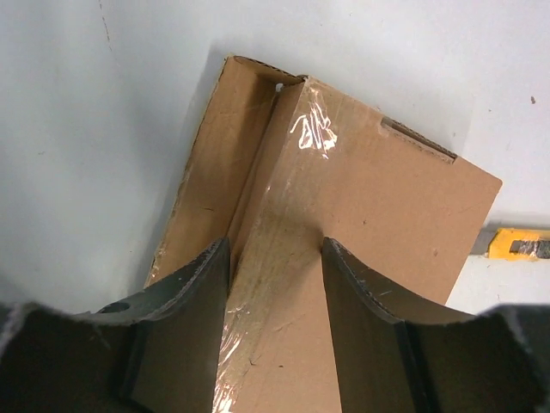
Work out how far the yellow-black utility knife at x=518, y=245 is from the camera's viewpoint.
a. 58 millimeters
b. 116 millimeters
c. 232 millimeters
c. 232 millimeters
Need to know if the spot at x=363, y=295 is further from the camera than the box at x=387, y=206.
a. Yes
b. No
b. No
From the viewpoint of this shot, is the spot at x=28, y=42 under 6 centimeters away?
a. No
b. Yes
a. No
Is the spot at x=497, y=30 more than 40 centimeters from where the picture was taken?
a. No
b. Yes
a. No
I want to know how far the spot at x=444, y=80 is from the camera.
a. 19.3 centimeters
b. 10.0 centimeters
a. 19.3 centimeters
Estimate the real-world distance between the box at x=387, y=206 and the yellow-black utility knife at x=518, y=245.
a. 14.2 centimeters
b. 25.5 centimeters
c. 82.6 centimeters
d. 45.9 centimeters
a. 14.2 centimeters
